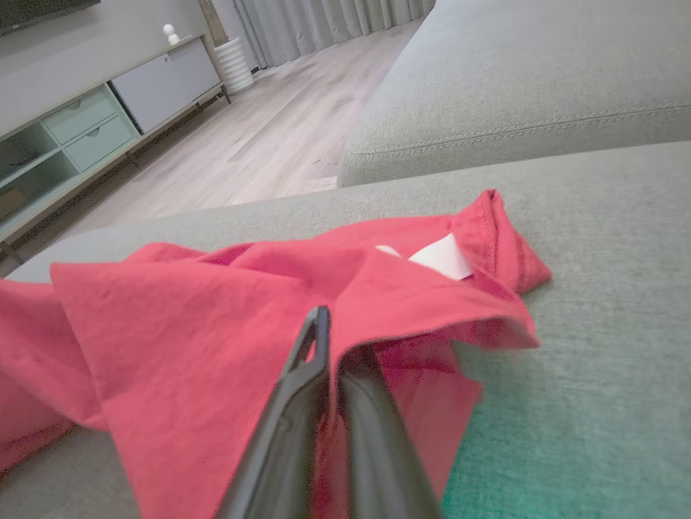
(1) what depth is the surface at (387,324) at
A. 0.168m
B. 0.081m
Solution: B
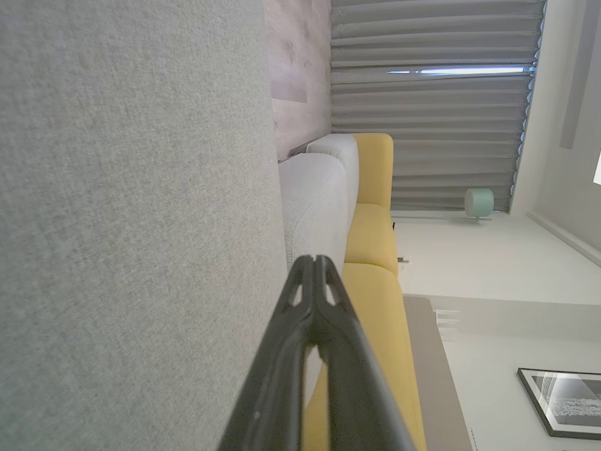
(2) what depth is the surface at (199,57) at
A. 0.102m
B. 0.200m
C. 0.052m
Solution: B
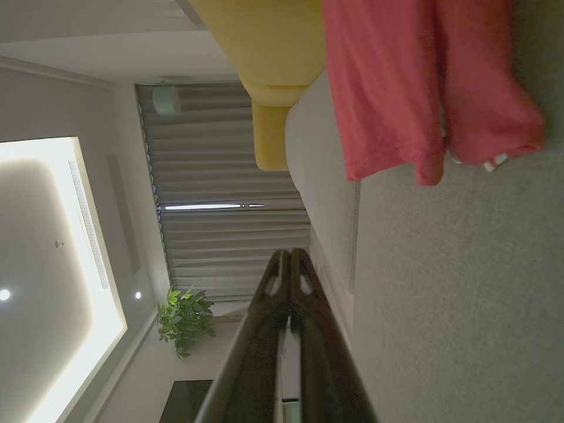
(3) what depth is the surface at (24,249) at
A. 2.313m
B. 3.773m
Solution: A
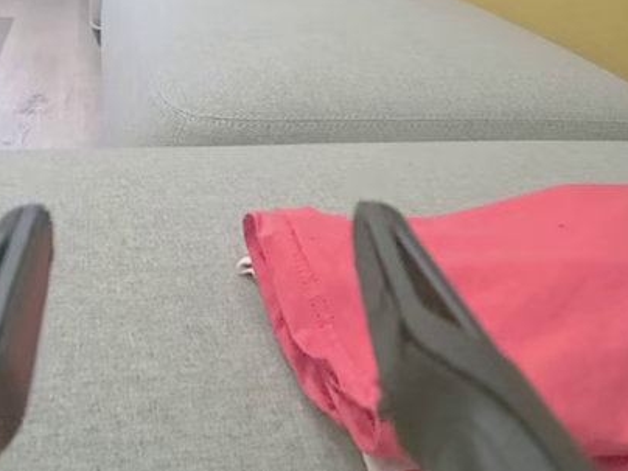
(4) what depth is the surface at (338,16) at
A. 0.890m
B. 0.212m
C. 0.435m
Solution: A
